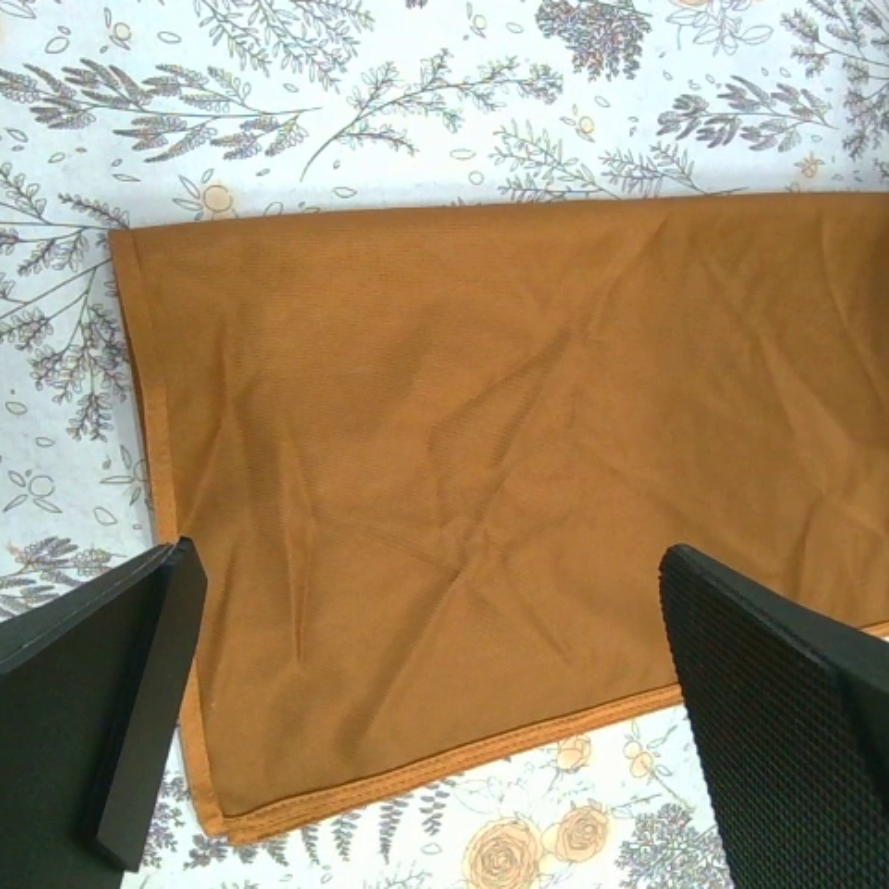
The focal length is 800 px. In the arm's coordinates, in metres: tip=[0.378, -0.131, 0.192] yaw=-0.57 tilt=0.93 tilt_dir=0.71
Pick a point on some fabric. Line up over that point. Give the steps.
Fabric: pixel (480, 399)
Where the gripper would land: (268, 502)
Offset right in the image ≈ 0.090 m
Offset up in the image ≈ 0.043 m
Image right, in the arm's axes = (cos(yaw), sin(yaw)) = (cos(-0.57), sin(-0.57)) = (0.842, -0.540)
Image up, in the arm's axes = (-sin(yaw), cos(yaw)) = (0.540, 0.842)
Move = offset right × image right + offset up × image up = 0.090 × (0.842, -0.540) + 0.043 × (0.540, 0.842) = (0.099, -0.012) m
Goal = tip + move = (0.378, -0.131) + (0.099, -0.012) = (0.477, -0.143) m
Length of the move = √(0.099² + (-0.012)²) = 0.100 m
Already lined up (within 0.02 m)? 0.100 ≥ 0.02, so no
